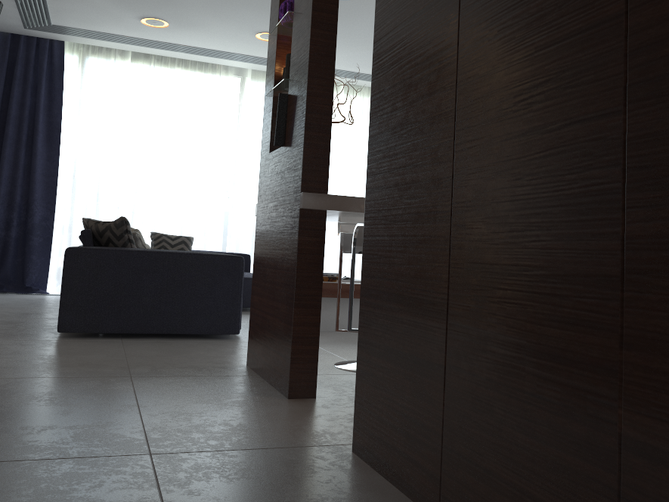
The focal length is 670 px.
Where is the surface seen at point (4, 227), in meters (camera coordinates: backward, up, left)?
(-6.61, 0.23, 3.22)

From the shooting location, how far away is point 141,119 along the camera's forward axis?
706 cm

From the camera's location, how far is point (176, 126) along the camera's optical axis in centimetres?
717

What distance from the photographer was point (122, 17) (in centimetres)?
586

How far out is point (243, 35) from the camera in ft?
20.2

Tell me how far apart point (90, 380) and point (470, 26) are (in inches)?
79.6

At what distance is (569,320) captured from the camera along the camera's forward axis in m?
1.05

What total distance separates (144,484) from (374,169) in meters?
0.96

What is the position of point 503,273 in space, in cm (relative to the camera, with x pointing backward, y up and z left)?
(-123, -4, -31)

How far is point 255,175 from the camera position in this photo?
7.45 meters

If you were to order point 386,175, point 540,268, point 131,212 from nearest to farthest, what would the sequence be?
point 540,268 < point 386,175 < point 131,212

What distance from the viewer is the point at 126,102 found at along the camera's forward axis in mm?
7106

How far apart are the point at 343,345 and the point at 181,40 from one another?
3.88 metres

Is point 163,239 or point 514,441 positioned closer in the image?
point 514,441

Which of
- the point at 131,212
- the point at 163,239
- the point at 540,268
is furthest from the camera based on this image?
the point at 131,212

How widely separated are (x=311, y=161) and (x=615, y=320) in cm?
169

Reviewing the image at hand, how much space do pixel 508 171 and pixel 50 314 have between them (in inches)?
175

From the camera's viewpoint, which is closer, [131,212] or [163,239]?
[163,239]

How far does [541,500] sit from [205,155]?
21.7 ft

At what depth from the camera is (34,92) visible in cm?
669

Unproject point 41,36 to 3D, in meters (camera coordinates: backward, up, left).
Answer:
(-6.59, 2.14, 2.93)

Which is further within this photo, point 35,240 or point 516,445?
point 35,240

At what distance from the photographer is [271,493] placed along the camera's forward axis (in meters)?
1.53
